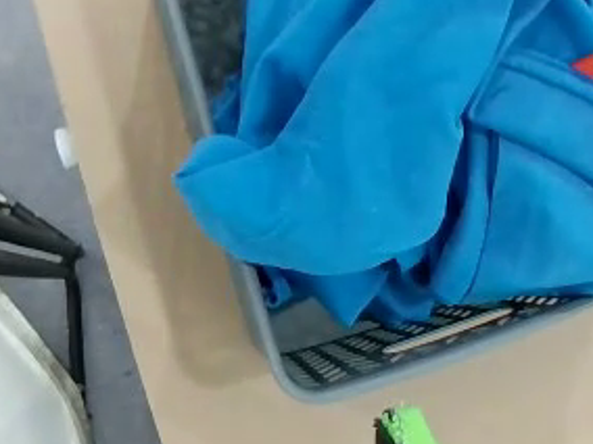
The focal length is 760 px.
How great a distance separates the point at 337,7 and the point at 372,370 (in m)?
0.185

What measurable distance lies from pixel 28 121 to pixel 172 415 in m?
0.999

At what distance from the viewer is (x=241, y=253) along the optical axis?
35.6 centimetres

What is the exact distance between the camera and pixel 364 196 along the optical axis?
325 mm

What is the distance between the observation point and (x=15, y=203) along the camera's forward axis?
1300 mm

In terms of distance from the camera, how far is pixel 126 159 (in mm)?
484

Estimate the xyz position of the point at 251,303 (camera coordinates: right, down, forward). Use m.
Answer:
(-0.022, 0.040, 0.375)

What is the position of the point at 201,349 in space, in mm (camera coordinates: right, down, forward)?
(-61, 83, 485)

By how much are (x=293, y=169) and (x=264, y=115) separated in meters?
0.044

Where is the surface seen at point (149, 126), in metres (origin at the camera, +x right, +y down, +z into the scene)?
(-0.096, -0.063, 0.488)

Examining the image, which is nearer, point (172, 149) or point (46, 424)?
point (172, 149)

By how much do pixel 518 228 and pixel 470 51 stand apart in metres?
0.107

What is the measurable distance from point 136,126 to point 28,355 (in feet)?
2.781

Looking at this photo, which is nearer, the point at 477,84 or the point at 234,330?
the point at 477,84

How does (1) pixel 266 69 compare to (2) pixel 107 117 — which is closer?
(1) pixel 266 69

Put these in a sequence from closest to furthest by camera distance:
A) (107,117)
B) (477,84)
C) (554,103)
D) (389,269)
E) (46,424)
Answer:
1. (477,84)
2. (554,103)
3. (389,269)
4. (107,117)
5. (46,424)

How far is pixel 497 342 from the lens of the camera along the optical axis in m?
0.392

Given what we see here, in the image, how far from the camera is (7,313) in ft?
4.052

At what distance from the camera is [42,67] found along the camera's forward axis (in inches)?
52.85

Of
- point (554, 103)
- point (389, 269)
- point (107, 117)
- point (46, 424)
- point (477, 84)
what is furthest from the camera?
point (46, 424)

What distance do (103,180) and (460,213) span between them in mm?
233

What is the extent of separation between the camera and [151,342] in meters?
0.479

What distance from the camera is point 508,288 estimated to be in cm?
39.5
